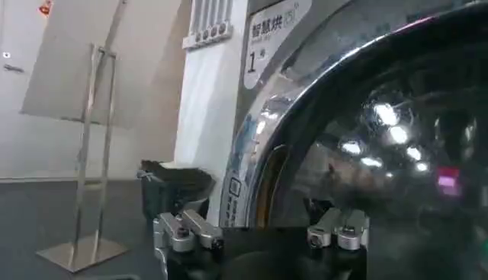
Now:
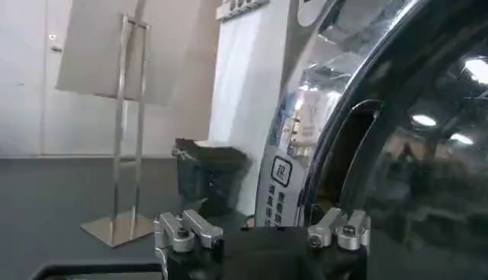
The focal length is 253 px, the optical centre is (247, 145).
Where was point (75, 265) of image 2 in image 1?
out of view
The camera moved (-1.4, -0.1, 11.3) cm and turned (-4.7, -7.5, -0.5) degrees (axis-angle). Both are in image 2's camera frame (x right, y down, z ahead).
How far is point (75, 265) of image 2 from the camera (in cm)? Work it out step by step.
Same point in image 1: out of view, so can't triangulate
Depth by eye ~ 62.2 cm
